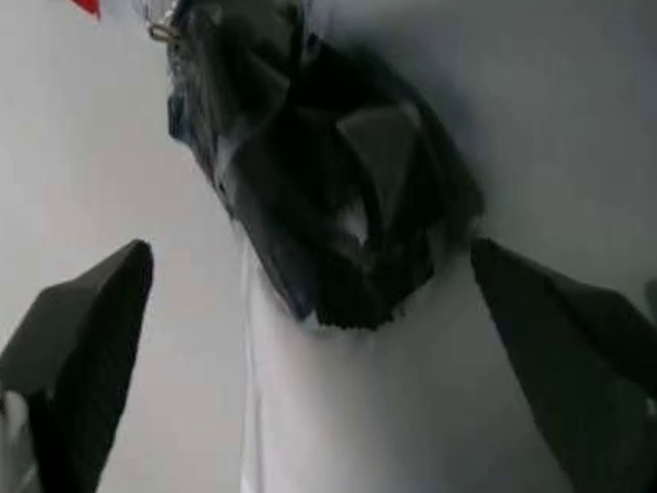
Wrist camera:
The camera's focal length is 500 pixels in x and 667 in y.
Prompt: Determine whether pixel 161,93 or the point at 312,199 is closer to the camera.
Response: The point at 312,199.

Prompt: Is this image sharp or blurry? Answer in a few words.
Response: Somewhat blurry

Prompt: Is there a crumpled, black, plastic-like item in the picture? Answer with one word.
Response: Yes

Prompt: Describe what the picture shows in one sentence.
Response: A crumpled, shiny black item that looks like a plastic bag lies on a pale surface, with dark gripper fingers on the left and right and a bit of red in the top left corner.

